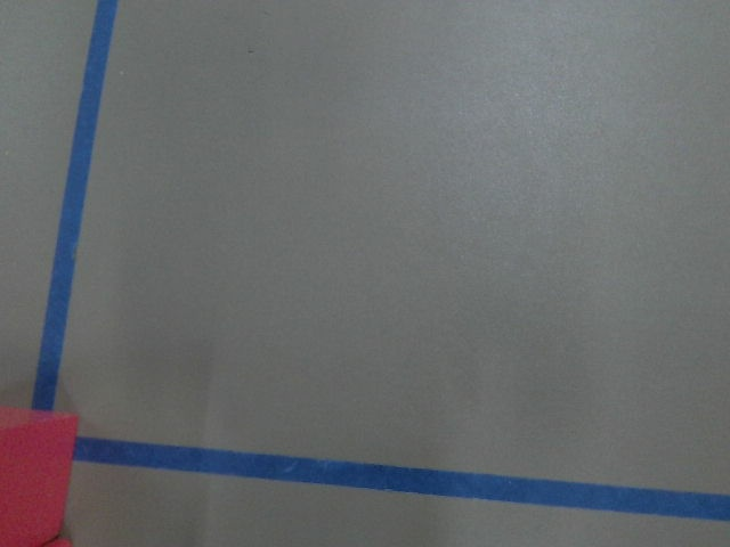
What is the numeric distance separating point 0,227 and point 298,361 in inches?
5.97

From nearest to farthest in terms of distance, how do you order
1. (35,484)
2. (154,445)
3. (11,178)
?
(35,484) → (154,445) → (11,178)

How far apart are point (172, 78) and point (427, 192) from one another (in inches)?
5.20

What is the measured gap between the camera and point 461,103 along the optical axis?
23.9 cm

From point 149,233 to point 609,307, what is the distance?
0.665 feet

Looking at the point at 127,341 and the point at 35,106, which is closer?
the point at 127,341

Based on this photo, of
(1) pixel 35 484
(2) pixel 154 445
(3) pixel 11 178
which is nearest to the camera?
(1) pixel 35 484

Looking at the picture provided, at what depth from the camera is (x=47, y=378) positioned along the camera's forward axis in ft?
0.75

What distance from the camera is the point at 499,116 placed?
237 mm

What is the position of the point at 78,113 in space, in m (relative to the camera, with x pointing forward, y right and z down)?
(0.248, -0.135, -0.075)

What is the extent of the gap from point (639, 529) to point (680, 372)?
65 mm

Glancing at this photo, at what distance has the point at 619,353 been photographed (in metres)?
0.22

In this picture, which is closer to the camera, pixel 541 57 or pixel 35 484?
pixel 35 484

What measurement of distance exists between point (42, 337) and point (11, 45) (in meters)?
0.15

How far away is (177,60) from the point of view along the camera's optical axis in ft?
0.82

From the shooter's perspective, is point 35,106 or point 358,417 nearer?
point 358,417

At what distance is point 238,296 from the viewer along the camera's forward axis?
0.23 m

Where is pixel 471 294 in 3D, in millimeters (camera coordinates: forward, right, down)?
(225, 46, 10)

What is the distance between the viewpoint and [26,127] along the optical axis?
0.25 metres

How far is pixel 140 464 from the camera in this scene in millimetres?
221

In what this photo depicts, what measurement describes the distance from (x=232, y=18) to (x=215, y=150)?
0.07 metres

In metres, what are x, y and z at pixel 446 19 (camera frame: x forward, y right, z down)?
(0.247, 0.038, -0.118)

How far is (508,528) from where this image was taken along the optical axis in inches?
8.25
